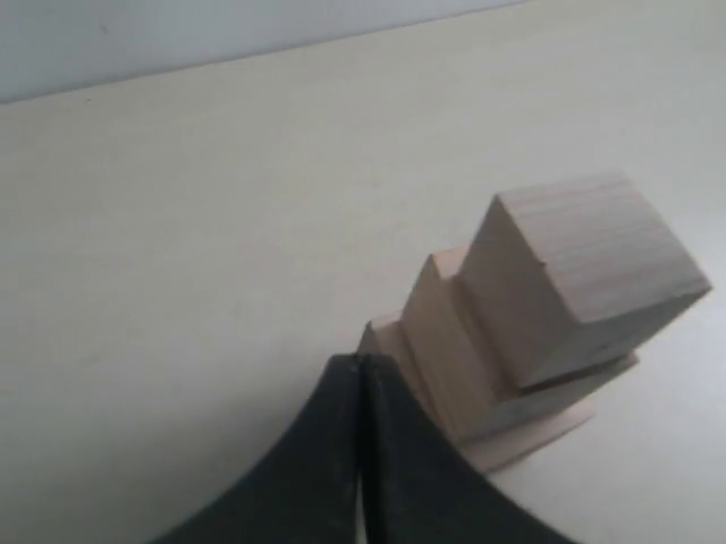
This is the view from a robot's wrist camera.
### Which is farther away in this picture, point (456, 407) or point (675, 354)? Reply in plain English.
For point (456, 407) versus point (675, 354), the deeper object is point (675, 354).

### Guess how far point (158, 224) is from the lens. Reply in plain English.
Point (158, 224) has a depth from the camera of 368 mm.

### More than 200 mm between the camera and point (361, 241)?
Yes

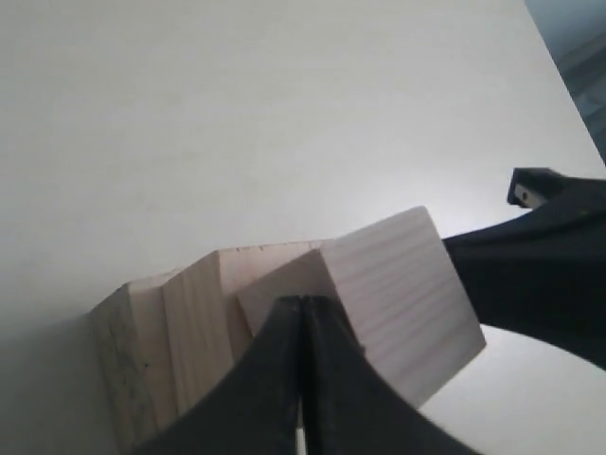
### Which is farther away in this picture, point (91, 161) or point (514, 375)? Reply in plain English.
For point (91, 161) versus point (514, 375), the deeper object is point (514, 375).

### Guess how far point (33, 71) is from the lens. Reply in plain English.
Point (33, 71) has a depth from the camera of 289 mm.

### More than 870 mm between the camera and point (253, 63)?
No

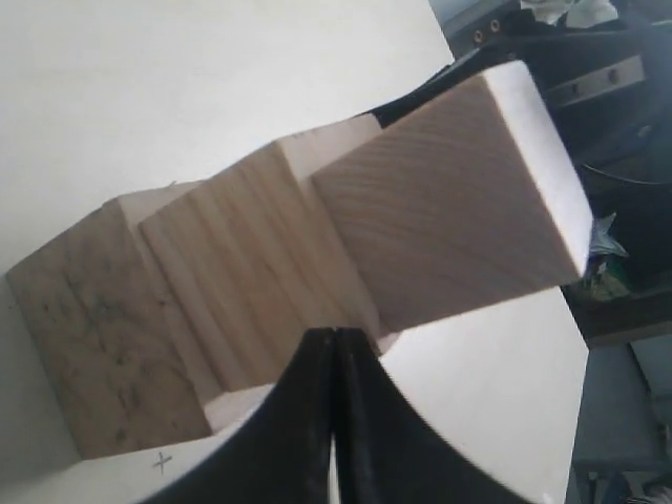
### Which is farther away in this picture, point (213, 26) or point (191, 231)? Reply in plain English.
For point (213, 26) versus point (191, 231), the deeper object is point (213, 26).

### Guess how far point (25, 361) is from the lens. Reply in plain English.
Point (25, 361) has a depth from the camera of 196 mm.

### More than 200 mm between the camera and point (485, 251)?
No

